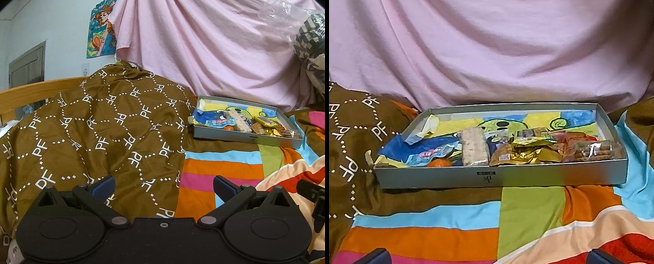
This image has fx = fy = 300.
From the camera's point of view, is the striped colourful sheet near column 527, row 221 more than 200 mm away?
Yes.
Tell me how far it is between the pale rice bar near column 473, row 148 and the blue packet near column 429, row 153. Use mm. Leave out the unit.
66
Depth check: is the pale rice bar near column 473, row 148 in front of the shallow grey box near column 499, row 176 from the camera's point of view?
No.
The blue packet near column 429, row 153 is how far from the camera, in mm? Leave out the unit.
443
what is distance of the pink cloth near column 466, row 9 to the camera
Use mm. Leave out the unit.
618
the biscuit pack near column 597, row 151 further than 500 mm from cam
No.
